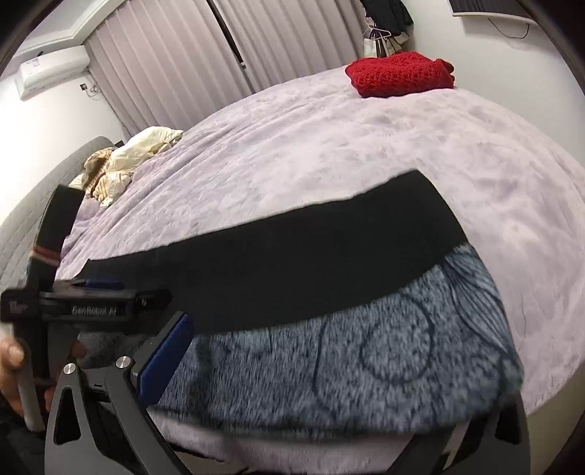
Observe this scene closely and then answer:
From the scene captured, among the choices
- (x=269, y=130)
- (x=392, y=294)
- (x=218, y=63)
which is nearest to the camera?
(x=392, y=294)

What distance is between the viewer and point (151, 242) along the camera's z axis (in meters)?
0.27

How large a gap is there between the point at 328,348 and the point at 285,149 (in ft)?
0.85

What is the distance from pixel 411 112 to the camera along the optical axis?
22.1 cm

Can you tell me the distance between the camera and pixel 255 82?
4.614 ft

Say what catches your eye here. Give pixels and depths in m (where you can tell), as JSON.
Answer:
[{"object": "grey headboard", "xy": [33, 227]}, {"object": "speckled blue-grey throw", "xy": [347, 358], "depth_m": 0.090}]

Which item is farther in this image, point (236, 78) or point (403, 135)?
point (236, 78)

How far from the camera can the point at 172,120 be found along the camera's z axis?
1.57 meters

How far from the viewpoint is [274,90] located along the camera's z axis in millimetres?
976

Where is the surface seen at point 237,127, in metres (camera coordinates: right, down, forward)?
(-0.122, -0.296, 0.488)

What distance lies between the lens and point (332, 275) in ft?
0.40

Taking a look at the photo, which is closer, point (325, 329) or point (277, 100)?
point (325, 329)

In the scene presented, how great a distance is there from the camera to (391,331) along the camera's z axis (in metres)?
0.09

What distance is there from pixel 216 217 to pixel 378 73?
413 mm

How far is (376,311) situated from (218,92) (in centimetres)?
197.0

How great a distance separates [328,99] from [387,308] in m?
0.42

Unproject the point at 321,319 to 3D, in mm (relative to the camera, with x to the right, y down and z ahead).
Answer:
(17, 36, 108)

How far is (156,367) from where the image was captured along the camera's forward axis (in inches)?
2.67
